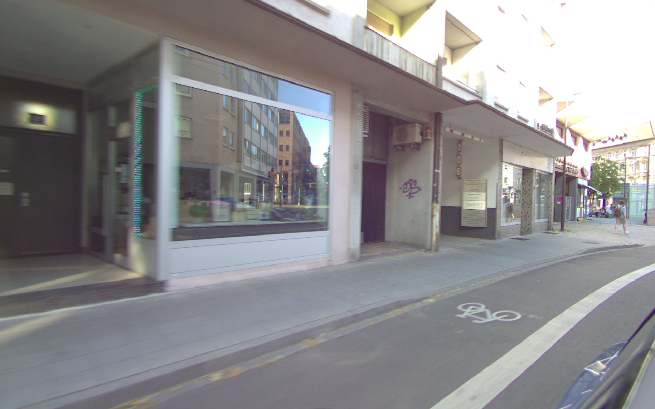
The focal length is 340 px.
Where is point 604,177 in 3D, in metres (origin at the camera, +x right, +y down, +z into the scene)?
(33.61, -2.72, 40.43)

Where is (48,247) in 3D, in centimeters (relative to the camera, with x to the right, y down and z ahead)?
(-528, 88, 652)

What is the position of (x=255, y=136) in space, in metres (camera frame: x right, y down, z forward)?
(-1.99, -1.84, 10.01)

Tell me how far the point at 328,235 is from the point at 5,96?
763 centimetres

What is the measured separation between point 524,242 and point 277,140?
31.1 feet

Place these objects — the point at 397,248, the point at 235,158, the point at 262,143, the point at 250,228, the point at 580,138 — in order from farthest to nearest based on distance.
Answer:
the point at 580,138 > the point at 262,143 > the point at 397,248 > the point at 235,158 > the point at 250,228

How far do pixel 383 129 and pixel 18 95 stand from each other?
898 cm

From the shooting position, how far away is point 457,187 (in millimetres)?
13966

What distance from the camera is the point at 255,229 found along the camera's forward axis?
5670 mm

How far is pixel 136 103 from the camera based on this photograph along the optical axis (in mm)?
5182

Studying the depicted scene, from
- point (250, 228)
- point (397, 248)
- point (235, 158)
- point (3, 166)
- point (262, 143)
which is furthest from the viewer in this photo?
point (262, 143)

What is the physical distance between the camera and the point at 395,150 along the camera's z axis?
33.5 ft

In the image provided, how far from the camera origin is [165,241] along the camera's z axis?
4705 mm

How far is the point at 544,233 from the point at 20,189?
59.0 feet

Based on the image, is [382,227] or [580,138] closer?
[382,227]

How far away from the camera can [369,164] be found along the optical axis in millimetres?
9772

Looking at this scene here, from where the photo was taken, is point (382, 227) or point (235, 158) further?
point (382, 227)

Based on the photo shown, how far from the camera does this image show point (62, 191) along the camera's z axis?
21.9 ft

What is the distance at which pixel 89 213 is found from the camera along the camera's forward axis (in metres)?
6.74

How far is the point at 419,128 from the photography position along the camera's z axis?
939 centimetres

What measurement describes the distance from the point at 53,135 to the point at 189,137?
12.4ft

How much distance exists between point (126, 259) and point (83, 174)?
8.10 ft

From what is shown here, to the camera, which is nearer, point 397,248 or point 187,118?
point 397,248
